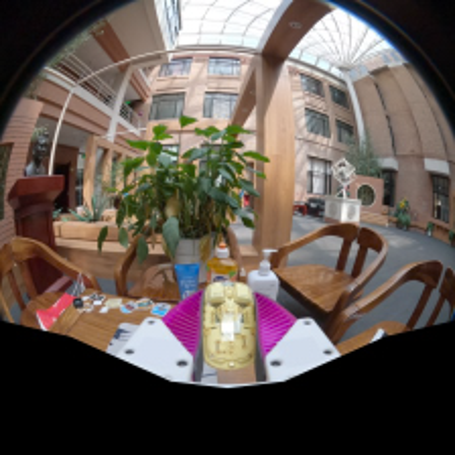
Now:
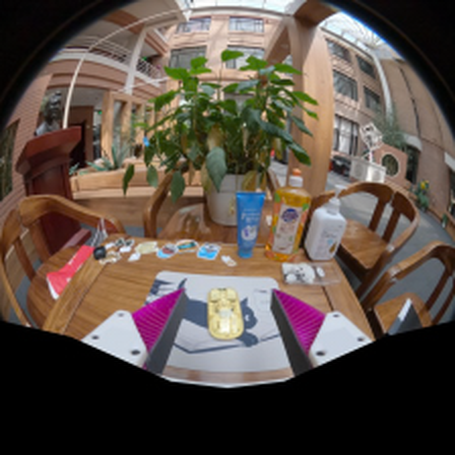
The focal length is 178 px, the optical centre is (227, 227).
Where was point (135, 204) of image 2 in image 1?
[111, 258]
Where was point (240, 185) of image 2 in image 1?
[197, 248]
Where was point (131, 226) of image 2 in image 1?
[106, 279]
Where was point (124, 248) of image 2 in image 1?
[97, 302]
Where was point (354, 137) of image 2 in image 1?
[328, 175]
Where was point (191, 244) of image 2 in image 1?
[148, 303]
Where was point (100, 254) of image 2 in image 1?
[78, 304]
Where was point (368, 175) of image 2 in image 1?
[343, 212]
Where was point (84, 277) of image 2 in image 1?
[66, 319]
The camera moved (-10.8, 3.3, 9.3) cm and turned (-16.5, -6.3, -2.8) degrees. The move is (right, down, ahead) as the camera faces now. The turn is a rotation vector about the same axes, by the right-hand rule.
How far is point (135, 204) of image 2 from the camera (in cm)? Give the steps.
Match in image 1: (111, 258)
Lens distortion: too large to triangulate
Estimated depth ≈ 143.8 cm
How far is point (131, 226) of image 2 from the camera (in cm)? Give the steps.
Match in image 1: (106, 279)
Lens distortion: too large to triangulate
Estimated depth ≈ 154.9 cm
